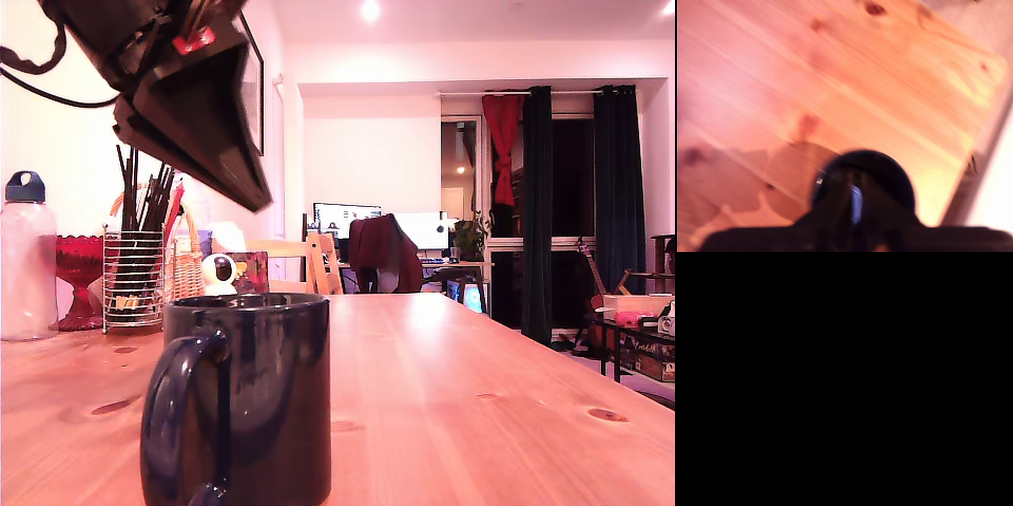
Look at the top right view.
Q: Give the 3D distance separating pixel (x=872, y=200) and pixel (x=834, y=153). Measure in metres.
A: 0.189
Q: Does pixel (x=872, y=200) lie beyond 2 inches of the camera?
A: Yes.
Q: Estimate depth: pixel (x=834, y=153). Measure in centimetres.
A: 28.3
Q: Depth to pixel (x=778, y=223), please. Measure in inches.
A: 10.1
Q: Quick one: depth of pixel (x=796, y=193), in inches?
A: 10.5
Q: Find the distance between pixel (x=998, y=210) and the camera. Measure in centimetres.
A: 28.9
